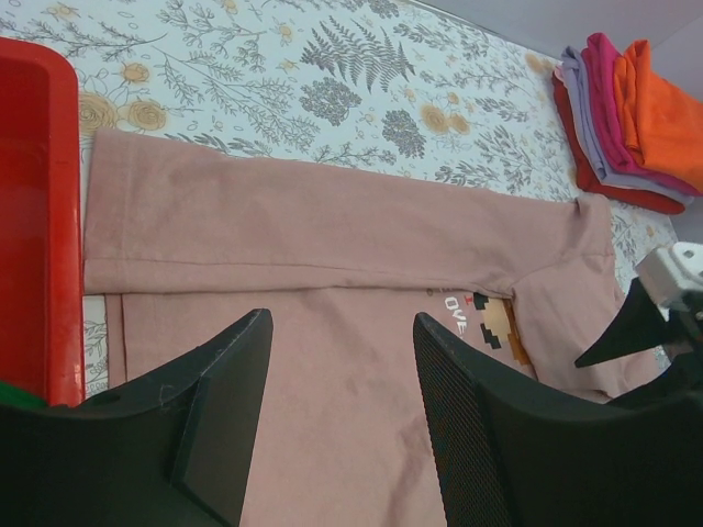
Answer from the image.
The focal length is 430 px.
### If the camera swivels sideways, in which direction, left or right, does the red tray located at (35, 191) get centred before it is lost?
left

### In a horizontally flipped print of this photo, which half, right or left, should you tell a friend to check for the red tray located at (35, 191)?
right

